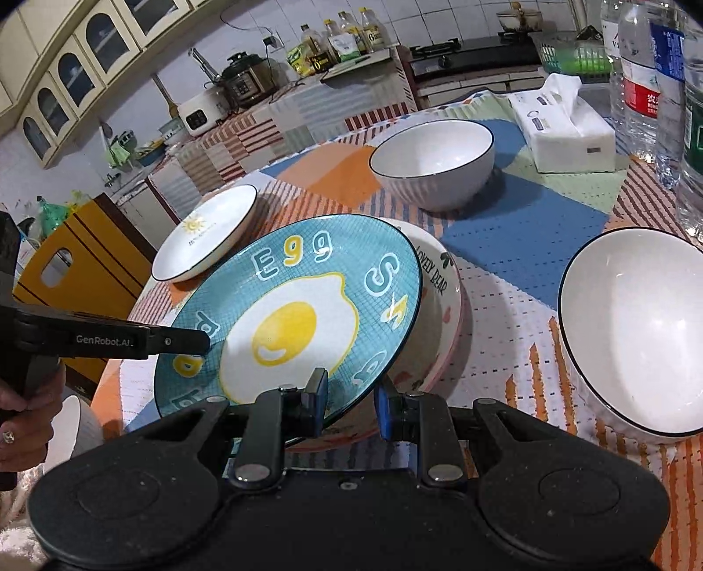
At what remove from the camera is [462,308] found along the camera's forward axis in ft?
0.603

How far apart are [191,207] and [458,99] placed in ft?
4.726

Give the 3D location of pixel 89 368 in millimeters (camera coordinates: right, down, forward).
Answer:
(-520, 123, 507)

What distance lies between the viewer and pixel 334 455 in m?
0.187

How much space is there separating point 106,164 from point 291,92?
5.495 ft

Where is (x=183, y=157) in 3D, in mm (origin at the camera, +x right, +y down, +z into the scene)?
(-763, -694, 1284)

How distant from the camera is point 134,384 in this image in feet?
1.081

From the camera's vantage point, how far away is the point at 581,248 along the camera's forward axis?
0.453 ft

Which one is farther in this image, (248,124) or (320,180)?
(248,124)

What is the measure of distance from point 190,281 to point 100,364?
1.156 ft

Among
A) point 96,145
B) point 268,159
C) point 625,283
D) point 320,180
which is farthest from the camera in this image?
point 96,145

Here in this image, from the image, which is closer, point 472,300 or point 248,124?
point 472,300

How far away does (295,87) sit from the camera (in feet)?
3.700

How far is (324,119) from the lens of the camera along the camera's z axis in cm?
111.8

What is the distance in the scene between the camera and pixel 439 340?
179mm

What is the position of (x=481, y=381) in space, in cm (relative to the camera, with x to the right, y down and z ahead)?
(7.9, 4.4, 18.2)

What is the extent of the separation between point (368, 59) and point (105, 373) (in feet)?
4.152

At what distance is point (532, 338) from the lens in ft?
0.600

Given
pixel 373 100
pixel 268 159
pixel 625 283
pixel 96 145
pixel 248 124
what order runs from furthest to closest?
pixel 96 145, pixel 268 159, pixel 248 124, pixel 373 100, pixel 625 283

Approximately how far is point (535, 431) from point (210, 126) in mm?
1682

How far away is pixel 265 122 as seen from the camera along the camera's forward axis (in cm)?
114.1

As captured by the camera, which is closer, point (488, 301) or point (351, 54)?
point (488, 301)

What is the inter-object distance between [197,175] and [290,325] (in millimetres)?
1466
